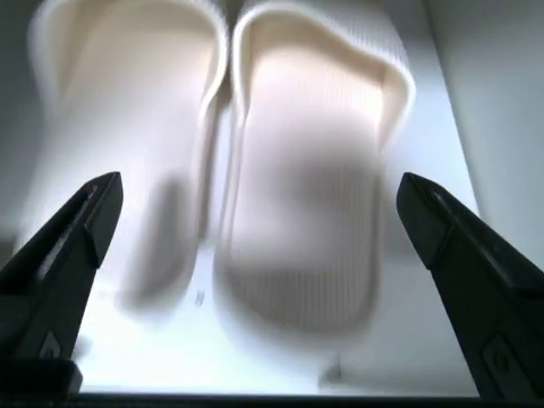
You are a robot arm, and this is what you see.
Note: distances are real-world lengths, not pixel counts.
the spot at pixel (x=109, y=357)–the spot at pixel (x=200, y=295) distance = 10.3 centimetres
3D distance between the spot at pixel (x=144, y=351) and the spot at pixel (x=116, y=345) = 2.8 centimetres
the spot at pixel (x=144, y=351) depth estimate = 34.7 centimetres
